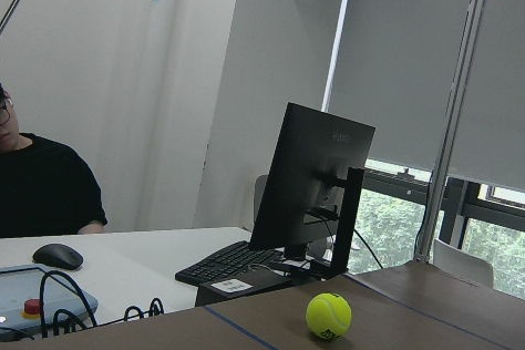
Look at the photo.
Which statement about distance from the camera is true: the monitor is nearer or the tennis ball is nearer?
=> The tennis ball is nearer.
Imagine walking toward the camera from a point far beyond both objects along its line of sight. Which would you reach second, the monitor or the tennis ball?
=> The tennis ball.
